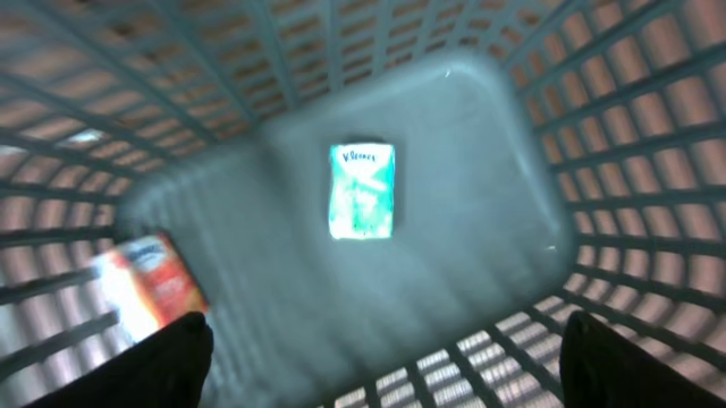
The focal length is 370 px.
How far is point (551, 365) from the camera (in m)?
0.23
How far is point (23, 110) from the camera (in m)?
0.17
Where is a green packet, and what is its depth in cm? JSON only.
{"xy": [361, 160], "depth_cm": 29.0}
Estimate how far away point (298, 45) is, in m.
0.22
